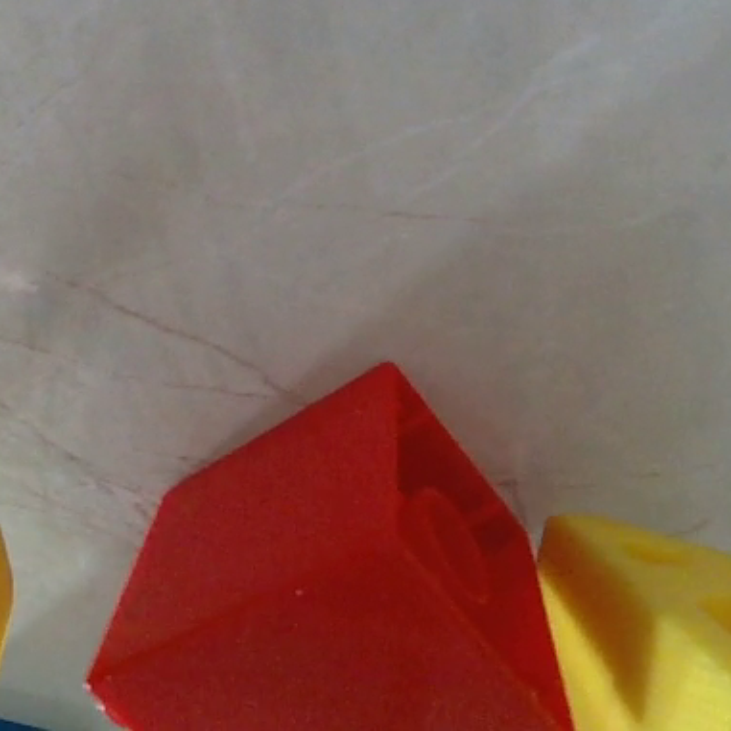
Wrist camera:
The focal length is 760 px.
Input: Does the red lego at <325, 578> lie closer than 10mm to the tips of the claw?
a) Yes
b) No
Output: b
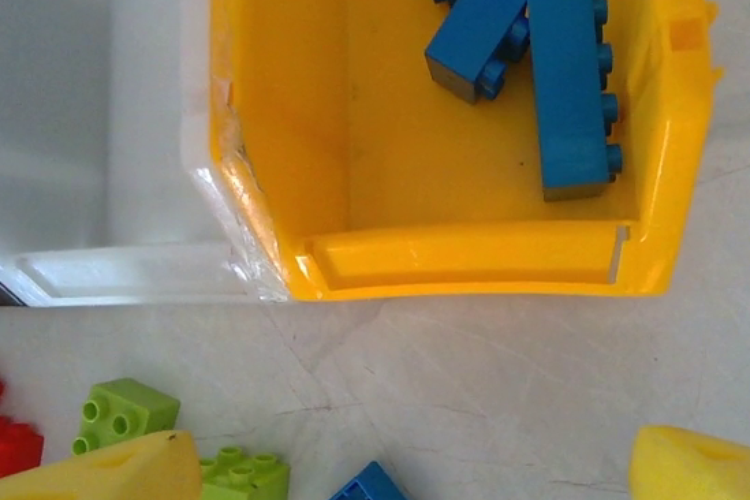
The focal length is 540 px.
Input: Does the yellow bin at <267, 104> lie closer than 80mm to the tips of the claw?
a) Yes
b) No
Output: b
